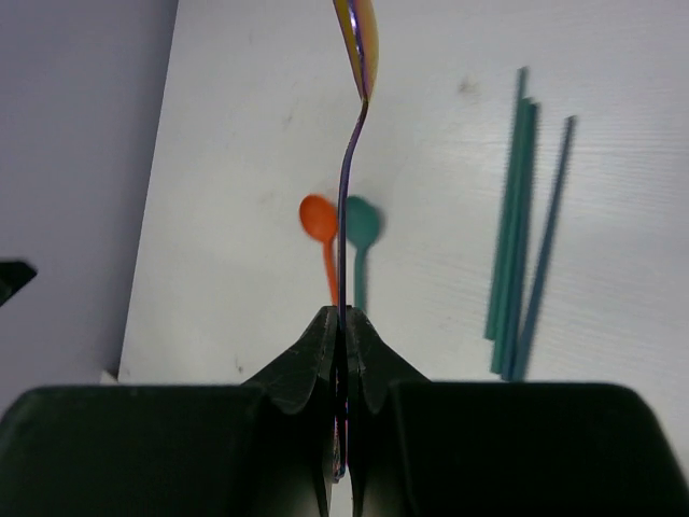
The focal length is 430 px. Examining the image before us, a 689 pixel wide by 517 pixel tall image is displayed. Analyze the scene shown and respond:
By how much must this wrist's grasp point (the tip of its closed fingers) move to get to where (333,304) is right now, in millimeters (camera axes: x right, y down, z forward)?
(-7, 22, 233)

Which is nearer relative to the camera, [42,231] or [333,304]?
[333,304]

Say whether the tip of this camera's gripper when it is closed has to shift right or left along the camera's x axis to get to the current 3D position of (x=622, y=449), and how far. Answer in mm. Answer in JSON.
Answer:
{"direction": "right", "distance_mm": 21}

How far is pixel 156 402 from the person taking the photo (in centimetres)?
3.4

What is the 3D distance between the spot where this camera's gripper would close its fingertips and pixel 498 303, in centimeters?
17.6

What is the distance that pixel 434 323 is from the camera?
319 mm

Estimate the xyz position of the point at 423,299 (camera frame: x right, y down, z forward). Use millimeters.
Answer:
(64, 33, 326)

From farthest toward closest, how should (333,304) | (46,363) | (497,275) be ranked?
(46,363), (333,304), (497,275)

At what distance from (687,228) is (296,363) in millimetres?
242

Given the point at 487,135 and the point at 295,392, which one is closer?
the point at 295,392

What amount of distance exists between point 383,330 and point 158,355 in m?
0.373

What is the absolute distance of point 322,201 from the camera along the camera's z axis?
0.381 m

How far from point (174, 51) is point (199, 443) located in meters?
0.690

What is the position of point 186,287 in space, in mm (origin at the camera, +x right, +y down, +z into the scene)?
(-197, 39, 541)

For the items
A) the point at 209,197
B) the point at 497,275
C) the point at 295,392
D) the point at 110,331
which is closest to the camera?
the point at 295,392

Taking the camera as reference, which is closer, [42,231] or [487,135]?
[487,135]

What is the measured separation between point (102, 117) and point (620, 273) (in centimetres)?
65.2

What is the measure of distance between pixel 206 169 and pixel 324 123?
0.199 m

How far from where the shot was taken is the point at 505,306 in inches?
11.14

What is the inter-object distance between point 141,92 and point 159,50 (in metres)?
0.070

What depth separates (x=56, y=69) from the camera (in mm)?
548

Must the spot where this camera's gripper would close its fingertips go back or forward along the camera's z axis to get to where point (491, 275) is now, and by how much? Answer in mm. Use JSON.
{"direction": "forward", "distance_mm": 144}

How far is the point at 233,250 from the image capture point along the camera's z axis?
48.4 centimetres

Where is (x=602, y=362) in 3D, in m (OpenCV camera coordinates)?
(0.154, 0.062, 0.248)

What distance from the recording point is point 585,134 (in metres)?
0.262

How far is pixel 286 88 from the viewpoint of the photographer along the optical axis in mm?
442

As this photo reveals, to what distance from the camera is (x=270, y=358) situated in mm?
432
